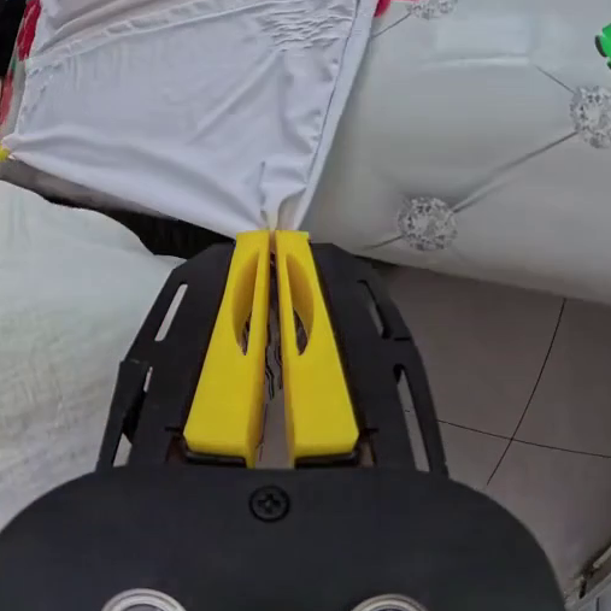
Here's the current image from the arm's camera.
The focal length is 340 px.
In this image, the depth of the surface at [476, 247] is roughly 178 millimeters.
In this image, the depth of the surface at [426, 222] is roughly 185 millimeters.
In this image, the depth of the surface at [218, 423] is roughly 66 millimeters.
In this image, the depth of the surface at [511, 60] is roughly 133 millimeters.
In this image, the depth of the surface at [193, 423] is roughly 65 millimeters.
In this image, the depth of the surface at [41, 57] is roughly 326 millimeters.
